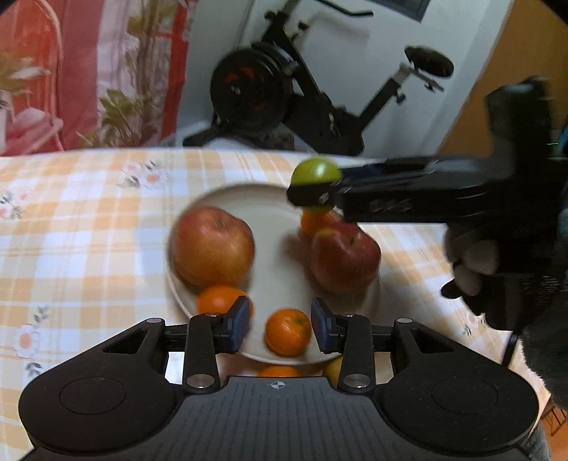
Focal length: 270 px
Measure how far the spot at pixel (374, 94) and the spot at pixel (211, 172) are from each other. Measure in centimetres. Tell me briefly. Answer: Straight line: 118.6 centimetres.
Measure how far the spot at pixel (409, 123) and the spot at pixel (491, 343) are from each other. Measure in centimetres. Tell me briefly. Answer: Straight line: 121.7 centimetres.
Measure how far the spot at pixel (161, 322) and the spot at pixel (473, 417) are from each other. Measure in centimetres. Tell me briefly. Answer: Straight line: 10.7 centimetres.
Under 8.3 centimetres from the camera, the spot at pixel (473, 417)? Return a boolean. Answer: true
which one closer to camera, the spot at pixel (161, 322) or the spot at pixel (374, 94)? Answer in a sentence. Answer: The spot at pixel (161, 322) is closer.
